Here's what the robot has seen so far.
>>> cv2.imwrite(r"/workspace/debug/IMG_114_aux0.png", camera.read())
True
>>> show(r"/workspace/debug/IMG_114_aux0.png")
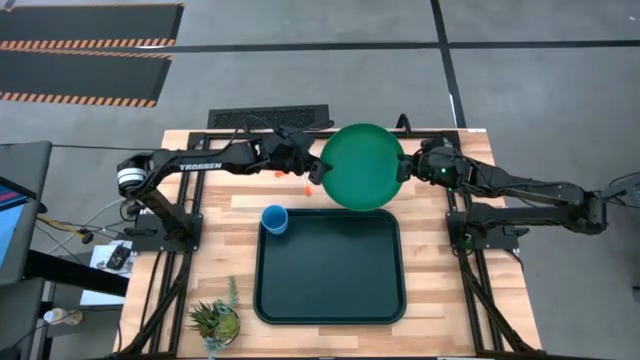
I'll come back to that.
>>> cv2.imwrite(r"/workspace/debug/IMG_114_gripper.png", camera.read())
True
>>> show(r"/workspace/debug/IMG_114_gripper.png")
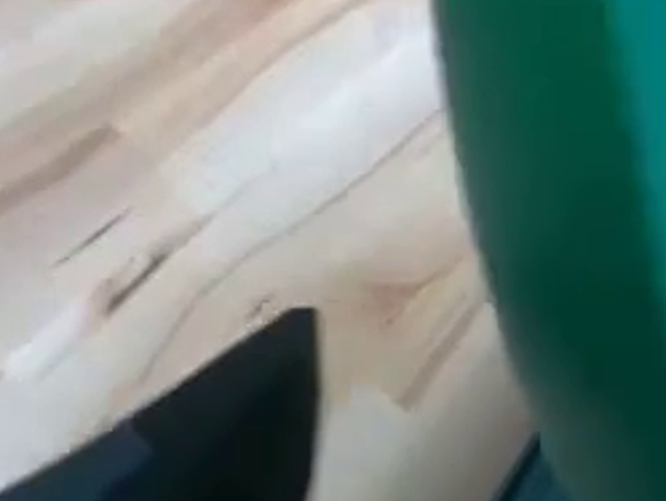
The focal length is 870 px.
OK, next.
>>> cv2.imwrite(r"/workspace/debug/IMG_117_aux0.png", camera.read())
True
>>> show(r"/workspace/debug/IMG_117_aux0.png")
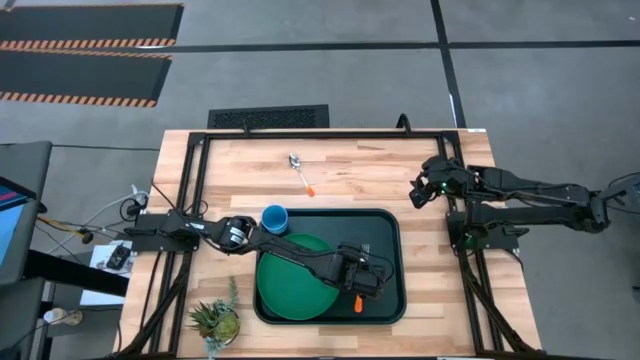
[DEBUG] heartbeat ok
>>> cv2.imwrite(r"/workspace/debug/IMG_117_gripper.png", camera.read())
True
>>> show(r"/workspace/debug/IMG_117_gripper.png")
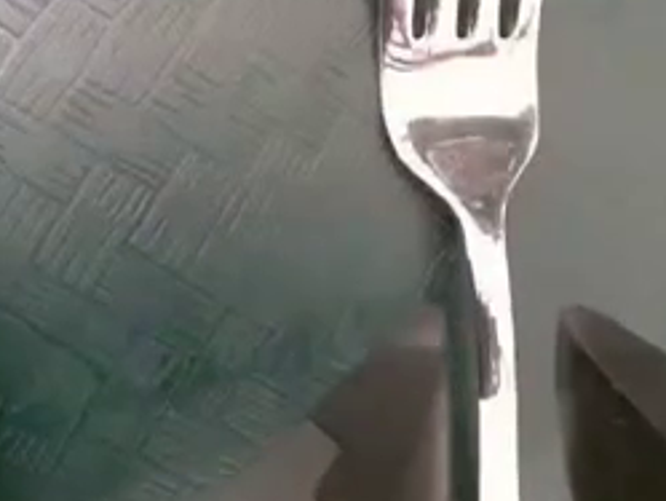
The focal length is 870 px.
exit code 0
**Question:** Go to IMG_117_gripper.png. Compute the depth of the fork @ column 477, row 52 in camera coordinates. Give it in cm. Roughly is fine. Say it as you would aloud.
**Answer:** Thirteen centimetres.

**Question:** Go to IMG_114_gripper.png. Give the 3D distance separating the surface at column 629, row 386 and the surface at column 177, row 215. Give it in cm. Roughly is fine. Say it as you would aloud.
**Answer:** Twenty-four centimetres.

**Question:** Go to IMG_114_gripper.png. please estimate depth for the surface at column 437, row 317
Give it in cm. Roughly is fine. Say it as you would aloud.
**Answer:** Thirty-four centimetres.

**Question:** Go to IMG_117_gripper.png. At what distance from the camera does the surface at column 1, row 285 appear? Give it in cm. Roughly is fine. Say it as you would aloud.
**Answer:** Twelve centimetres.

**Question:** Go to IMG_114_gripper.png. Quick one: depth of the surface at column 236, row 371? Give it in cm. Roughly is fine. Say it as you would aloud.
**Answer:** Nine centimetres.

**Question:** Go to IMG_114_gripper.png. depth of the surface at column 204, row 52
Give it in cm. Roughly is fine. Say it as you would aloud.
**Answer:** Thirty-five centimetres.

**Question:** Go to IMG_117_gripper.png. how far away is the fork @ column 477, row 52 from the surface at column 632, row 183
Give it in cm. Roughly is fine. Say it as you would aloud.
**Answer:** Four centimetres.

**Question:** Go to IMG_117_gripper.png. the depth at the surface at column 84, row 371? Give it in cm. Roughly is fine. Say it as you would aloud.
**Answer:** Twelve centimetres.

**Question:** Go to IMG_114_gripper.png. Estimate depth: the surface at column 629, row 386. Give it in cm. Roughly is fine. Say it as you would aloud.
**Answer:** Nine centimetres.

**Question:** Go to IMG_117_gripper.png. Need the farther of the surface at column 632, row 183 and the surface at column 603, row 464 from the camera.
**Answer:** The surface at column 632, row 183.

